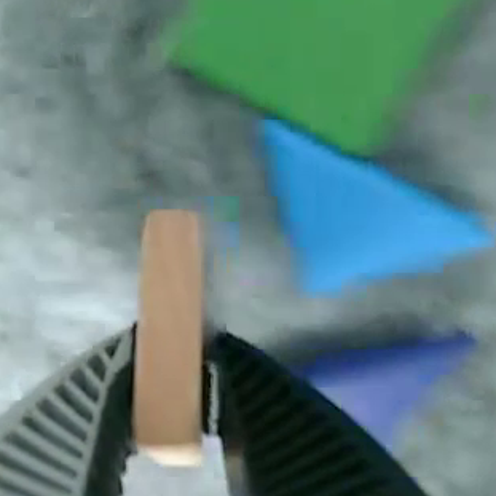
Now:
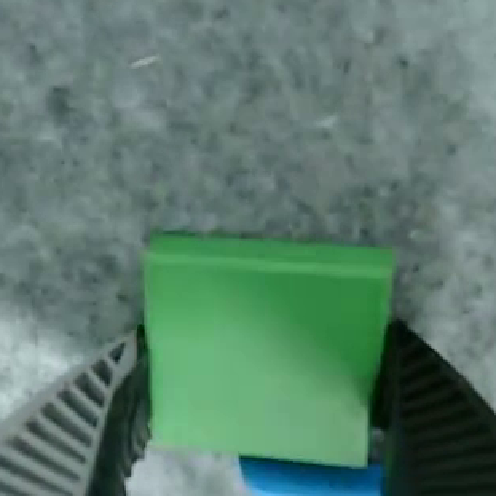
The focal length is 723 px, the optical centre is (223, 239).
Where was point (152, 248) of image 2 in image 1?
moved
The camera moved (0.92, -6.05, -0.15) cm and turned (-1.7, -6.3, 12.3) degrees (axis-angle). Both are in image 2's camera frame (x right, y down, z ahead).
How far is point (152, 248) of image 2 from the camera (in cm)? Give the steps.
Match in image 1: it moved, so can't triangulate
Estimated depth ≈ 11.4 cm
